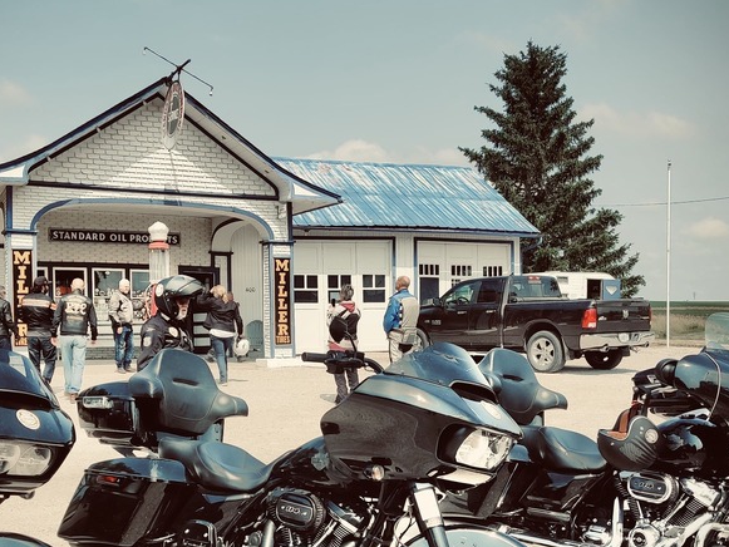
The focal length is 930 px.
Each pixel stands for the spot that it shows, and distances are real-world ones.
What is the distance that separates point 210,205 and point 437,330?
6.14 m

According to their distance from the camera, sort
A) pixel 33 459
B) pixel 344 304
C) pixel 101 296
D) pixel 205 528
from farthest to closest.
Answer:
pixel 101 296
pixel 344 304
pixel 205 528
pixel 33 459

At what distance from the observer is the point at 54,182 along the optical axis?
800 inches

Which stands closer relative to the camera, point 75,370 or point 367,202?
point 75,370

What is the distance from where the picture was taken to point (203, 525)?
416 cm

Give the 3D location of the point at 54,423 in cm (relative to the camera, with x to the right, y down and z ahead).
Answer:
(-118, 57, 344)

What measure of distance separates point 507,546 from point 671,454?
4.58ft

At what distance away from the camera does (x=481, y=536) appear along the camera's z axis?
345cm

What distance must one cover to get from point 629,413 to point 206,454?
89.1 inches

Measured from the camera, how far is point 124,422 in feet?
14.7

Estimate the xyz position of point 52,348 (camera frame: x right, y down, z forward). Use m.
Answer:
(-4.88, 1.16, 14.14)

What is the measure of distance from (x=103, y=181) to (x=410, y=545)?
61.8 ft

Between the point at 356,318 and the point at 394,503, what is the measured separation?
10.1m

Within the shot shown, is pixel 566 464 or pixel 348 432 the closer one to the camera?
pixel 348 432

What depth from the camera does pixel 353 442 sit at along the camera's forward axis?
12.1 ft

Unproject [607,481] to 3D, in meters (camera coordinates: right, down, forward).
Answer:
(1.24, 1.06, 4.78)

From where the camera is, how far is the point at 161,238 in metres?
17.4

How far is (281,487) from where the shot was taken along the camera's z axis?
4.00m

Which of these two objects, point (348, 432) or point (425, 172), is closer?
point (348, 432)

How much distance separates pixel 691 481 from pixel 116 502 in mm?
2705

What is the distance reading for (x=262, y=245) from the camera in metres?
22.8

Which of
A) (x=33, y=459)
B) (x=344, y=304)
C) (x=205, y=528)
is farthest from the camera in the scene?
(x=344, y=304)

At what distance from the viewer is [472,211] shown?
1159 inches
